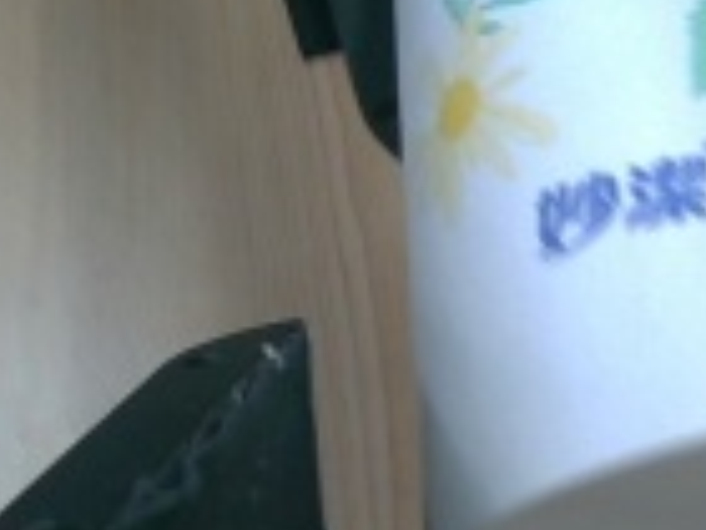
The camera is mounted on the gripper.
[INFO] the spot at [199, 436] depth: 0.08 meters
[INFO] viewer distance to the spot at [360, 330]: 0.26 meters
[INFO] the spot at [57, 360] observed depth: 0.27 meters
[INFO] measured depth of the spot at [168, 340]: 0.27 meters
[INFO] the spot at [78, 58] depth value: 0.30 meters
